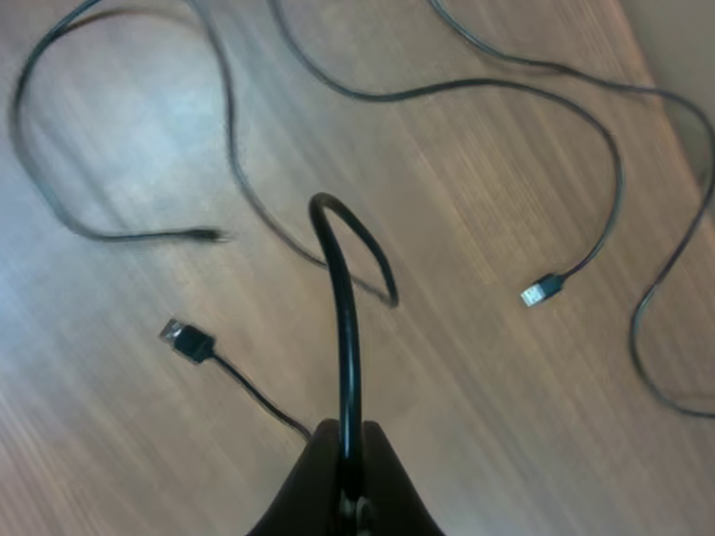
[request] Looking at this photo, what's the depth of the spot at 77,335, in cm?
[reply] 31.7
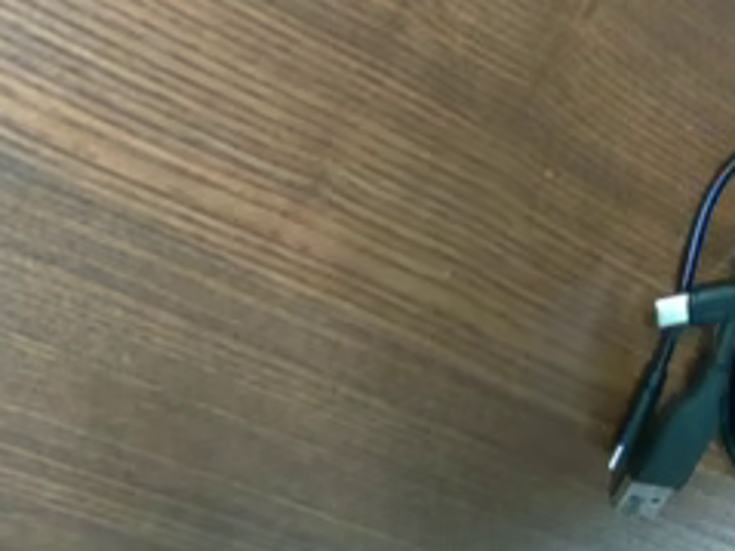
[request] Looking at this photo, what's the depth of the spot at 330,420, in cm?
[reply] 23.2
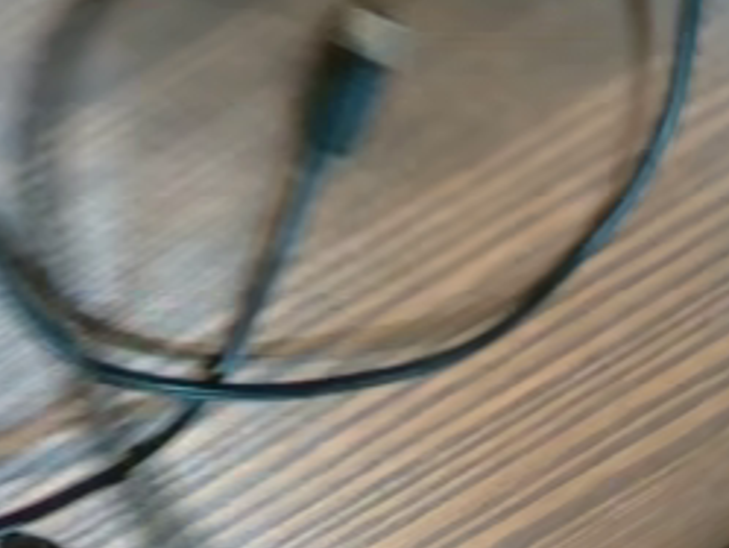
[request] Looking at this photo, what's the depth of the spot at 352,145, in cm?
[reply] 15.4
